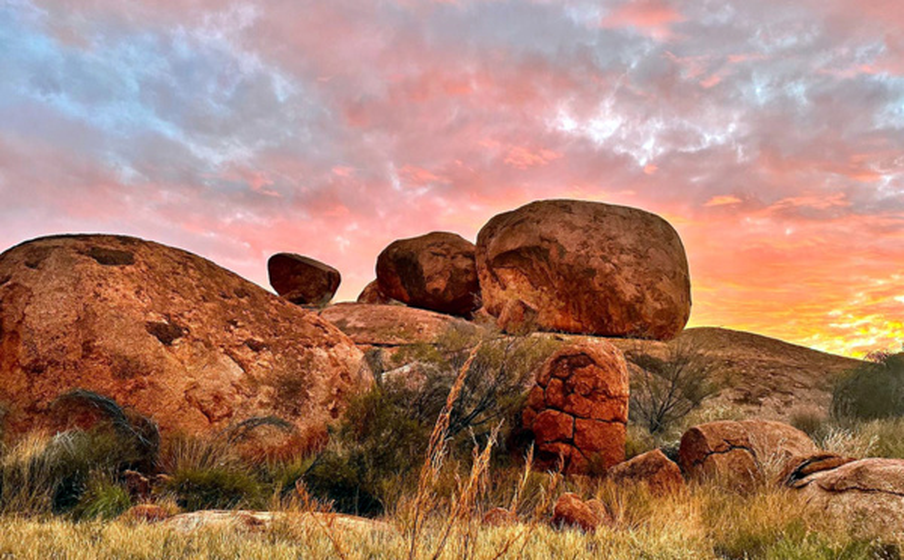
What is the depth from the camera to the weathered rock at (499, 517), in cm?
526.2
